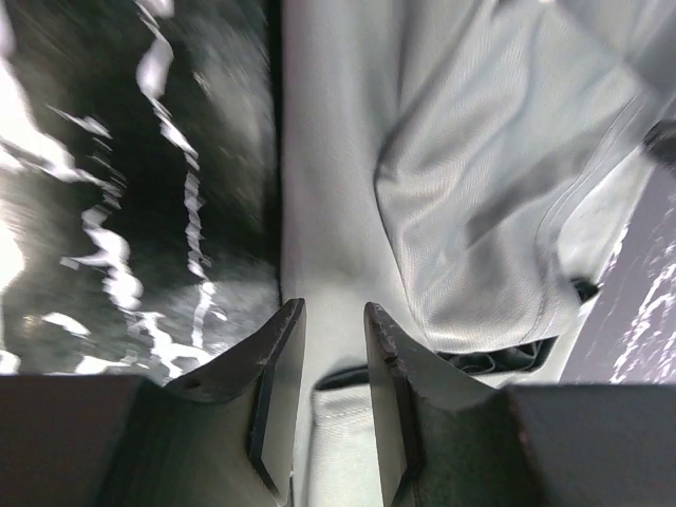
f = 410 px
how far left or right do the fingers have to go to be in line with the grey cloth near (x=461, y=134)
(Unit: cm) The sideways correction needed to align the end effector with the grey cloth near (x=461, y=134) is 4.6 centimeters to the right.
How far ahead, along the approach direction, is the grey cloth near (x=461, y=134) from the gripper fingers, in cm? The axial distance from the jaws to the grey cloth near (x=461, y=134) is 4.9 centimeters.
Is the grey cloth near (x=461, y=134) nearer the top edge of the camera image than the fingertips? Yes.
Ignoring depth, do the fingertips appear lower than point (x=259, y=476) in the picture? No.
